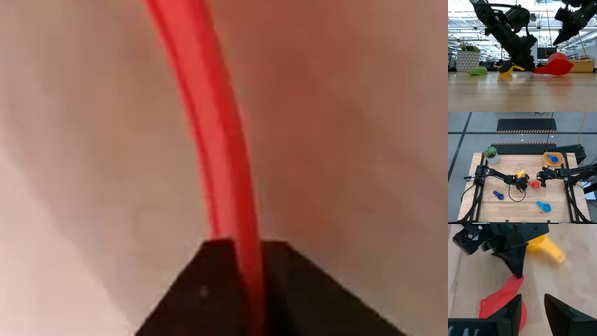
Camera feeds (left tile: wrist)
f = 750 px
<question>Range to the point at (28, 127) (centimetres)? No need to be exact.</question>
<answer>16 cm from the camera.</answer>
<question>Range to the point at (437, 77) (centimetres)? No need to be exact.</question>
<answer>10 cm from the camera.</answer>
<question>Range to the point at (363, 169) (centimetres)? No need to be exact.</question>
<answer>11 cm from the camera.</answer>
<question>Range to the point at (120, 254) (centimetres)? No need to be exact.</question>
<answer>15 cm from the camera.</answer>
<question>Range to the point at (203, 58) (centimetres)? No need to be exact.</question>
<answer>10 cm from the camera.</answer>
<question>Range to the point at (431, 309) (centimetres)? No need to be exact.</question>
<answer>11 cm from the camera.</answer>
